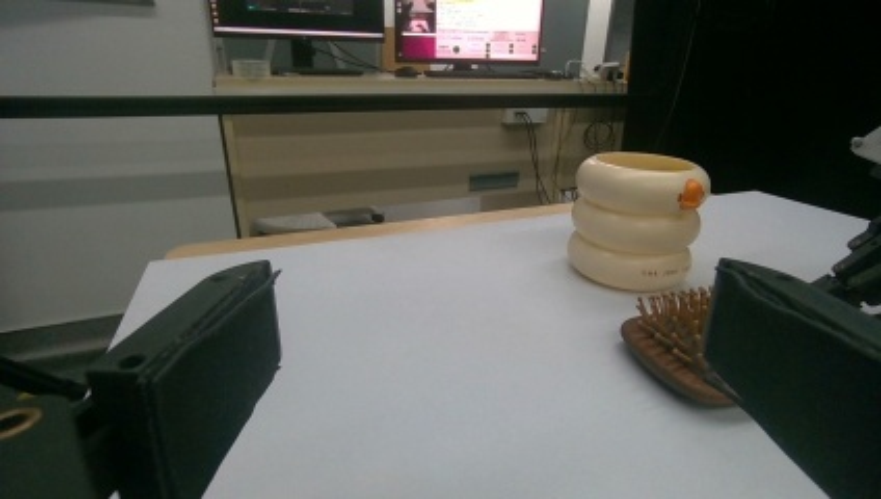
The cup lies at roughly 34.5 centimetres from the camera.
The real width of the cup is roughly 9.9 centimetres.
